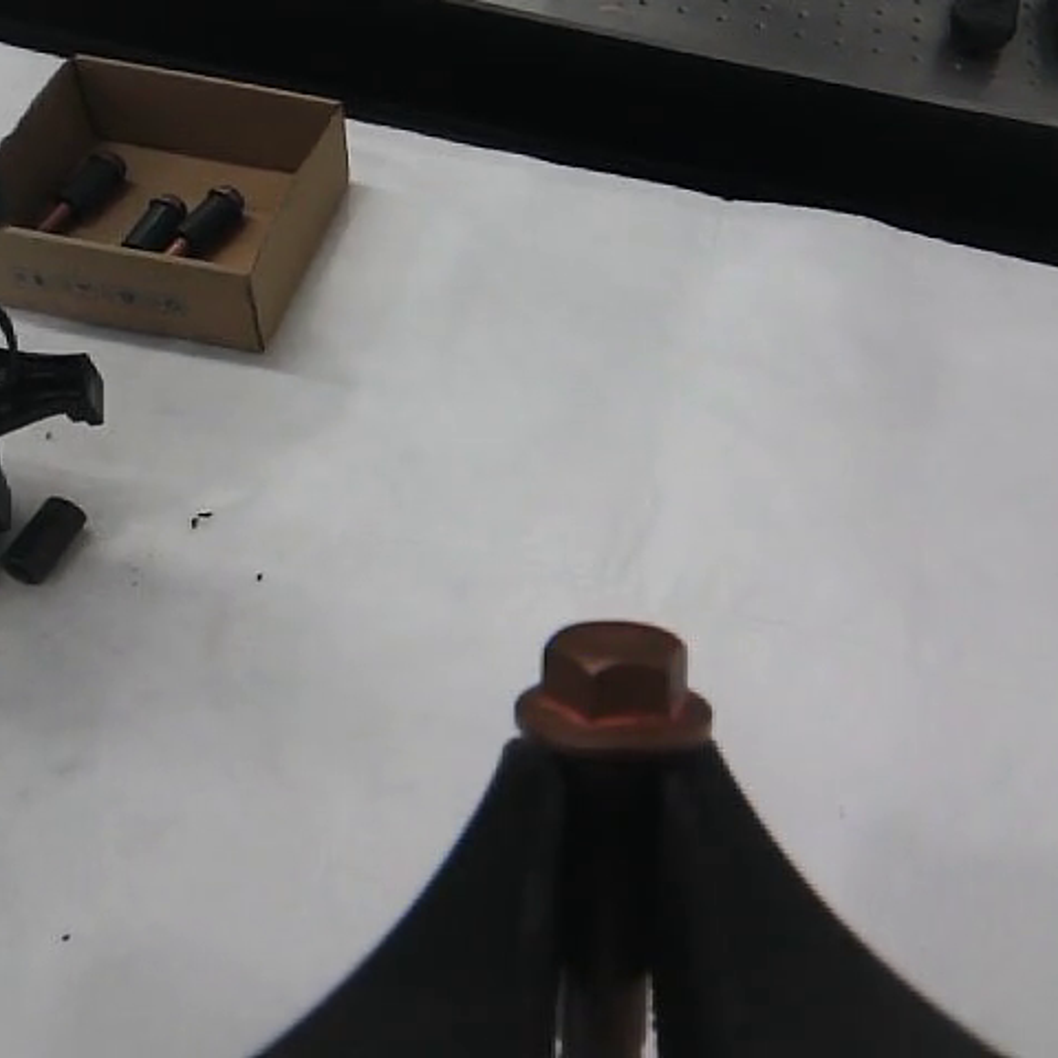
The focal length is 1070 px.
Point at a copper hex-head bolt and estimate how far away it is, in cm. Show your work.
Location: (609, 695)
Edge pixels: (532, 687), (688, 687)
Size in the image = 688 − 532 = 156 px
True size ≈ 1.6 cm
Depth = focal length × true size / size in the image = 1070 × 1.6 / 156 = 11.0 cm
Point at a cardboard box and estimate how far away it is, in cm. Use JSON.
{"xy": [188, 133], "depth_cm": 60.0}
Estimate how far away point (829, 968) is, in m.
0.069
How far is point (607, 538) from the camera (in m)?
0.483
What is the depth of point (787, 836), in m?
0.408
